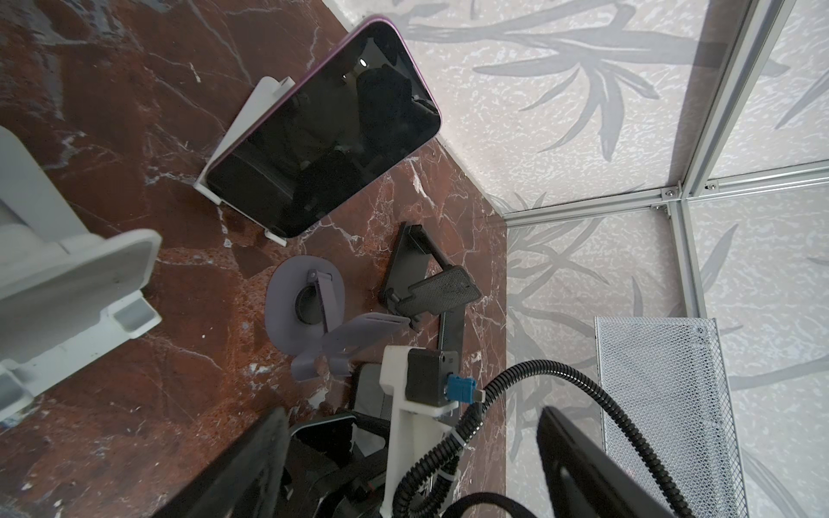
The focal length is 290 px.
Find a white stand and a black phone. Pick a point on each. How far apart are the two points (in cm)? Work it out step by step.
White stand: pixel (269, 90), depth ≈ 23.8 cm
Black phone: pixel (355, 117), depth ≈ 17.3 cm
Offset across the image ≈ 9.8 cm
Depth offset = 23.8 − 17.3 = 6.5 cm
Total distance = √(offset across the image² + depth offset²) = √(9.8² + 6.5²) = 11.8 cm
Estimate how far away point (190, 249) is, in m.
0.194
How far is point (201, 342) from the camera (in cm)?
19.5
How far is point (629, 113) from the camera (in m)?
0.473
